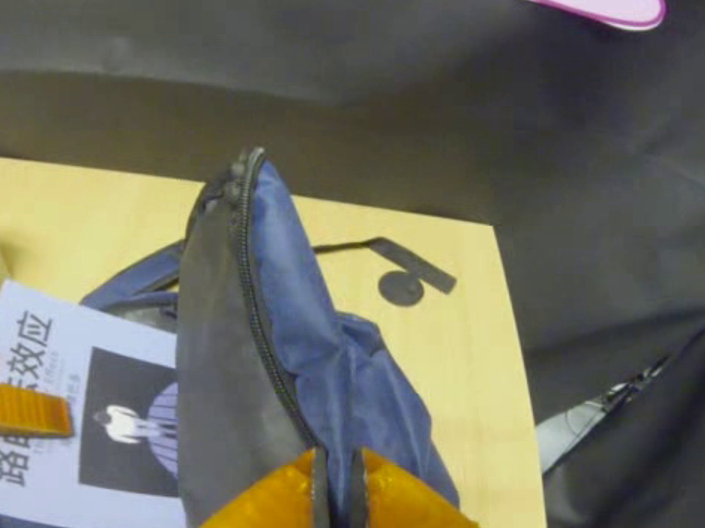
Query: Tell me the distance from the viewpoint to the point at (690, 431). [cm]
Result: 66.0cm
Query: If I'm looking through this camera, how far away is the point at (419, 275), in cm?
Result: 60.0cm
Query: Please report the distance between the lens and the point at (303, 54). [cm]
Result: 47.8cm
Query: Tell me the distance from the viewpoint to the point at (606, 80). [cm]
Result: 44.6cm
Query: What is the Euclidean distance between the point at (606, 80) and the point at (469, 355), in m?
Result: 0.375m
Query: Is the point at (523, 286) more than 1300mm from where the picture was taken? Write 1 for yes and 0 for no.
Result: 0
